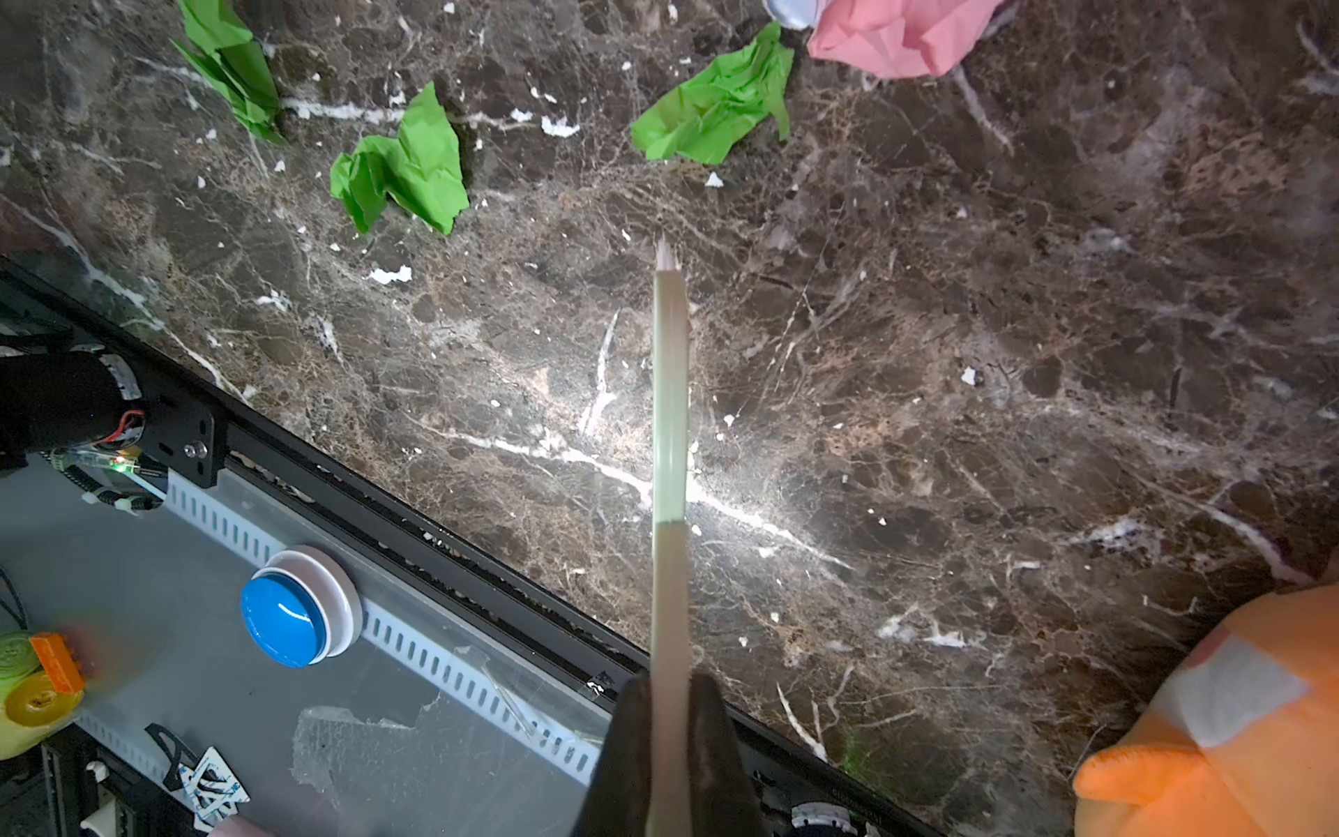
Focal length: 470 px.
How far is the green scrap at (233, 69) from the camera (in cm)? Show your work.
Actual size: about 3.6 cm
Endpoints: (211, 85), (261, 50)
Apparent size = sqrt((261 - 211)^2 + (85 - 50)^2) = 61 px
Distance = focal length * actual size / apparent size = 470 * 3.6 / 61 = 27.7 cm
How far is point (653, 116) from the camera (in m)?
0.214
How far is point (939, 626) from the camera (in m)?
0.255
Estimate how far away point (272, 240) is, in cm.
30.7
